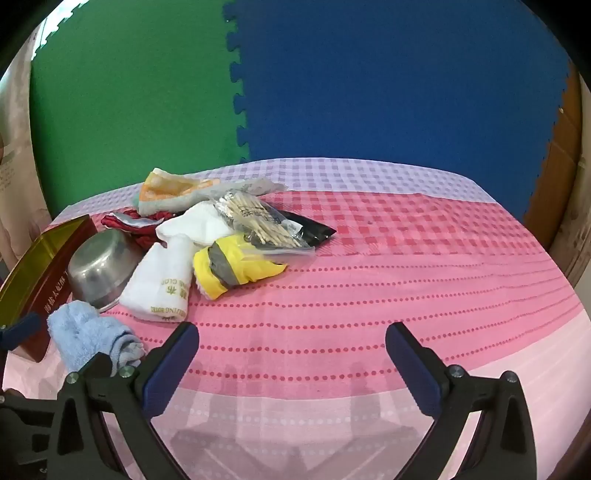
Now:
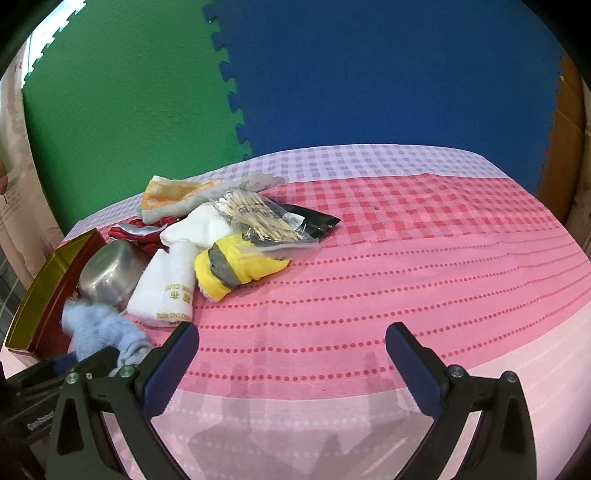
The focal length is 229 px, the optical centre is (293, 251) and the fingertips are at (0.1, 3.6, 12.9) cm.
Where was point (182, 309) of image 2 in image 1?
[178, 304]
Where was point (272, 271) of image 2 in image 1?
[269, 275]
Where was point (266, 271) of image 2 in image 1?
[264, 273]
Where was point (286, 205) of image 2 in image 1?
[283, 212]
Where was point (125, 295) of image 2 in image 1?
[114, 286]
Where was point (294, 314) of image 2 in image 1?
[290, 317]
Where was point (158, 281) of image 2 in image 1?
[153, 274]
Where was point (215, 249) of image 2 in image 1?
[215, 248]
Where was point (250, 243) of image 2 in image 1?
[251, 245]
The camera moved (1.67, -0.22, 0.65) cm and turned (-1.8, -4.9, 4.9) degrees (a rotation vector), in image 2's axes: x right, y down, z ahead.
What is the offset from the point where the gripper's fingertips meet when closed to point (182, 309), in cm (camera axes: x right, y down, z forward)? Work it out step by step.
In image 1: (178, 304)
Lens distortion: noticeable, but triangulation still works here
Without the rotation = (178, 304) rotated by (1.8, 4.9, -4.9) degrees = (207, 303)
Disparity in x = 207 - 182 = 25 px
Pixels from centre = 207 - 293 = -86 px
Depth = (focal length * move right - pixels from centre * move ahead) / disparity = (229 * 1.67 - (-86) * 0.65) / 25 = (382.43 - (-55.9)) / 25 = 438.33 / 25 = 17.5 cm
Right of the camera ~ -9.5 cm
Down from the camera ~ 5.0 cm
Offset = (right, down, depth) - fingertips = (-9.5, 5.0, 17.5) - (0.1, 3.6, 12.9) = (-9.6, 1.4, 4.6) cm
Between the fingers? no
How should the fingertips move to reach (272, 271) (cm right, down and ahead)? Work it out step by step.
In image 1: (269, 275)
Lens distortion: small
Without the rotation = (269, 275) rotated by (1.8, 4.9, -4.9) degrees = (291, 269)
Disparity in x = 291 - 272 = 19 px
Pixels from centre = 291 - 293 = -2 px
Depth = (focal length * move right - pixels from centre * move ahead) / disparity = (229 * 1.67 - (-2) * 0.65) / 19 = (382.43 - (-1.3)) / 19 = 383.73 / 19 = 20.2 cm
Right of the camera = (x - centre x) * depth / focal length = (272 - 293) * 20.2 / 229 = -1.9 cm
Down from the camera = (y - centre y) * depth / focal length = (271 - 251) * 20.2 / 229 = 1.8 cm
Offset = (right, down, depth) - fingertips = (-1.9, 1.8, 20.2) - (0.1, 3.6, 12.9) = (-2.0, -1.8, 7.3) cm
Between the fingers? no
